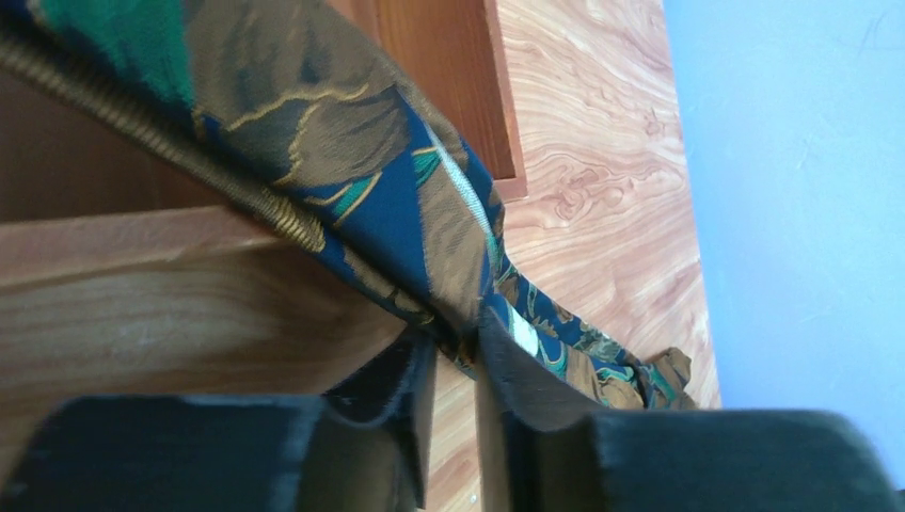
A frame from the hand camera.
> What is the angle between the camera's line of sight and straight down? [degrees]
52°.
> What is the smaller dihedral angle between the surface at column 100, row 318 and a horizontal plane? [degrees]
1°.
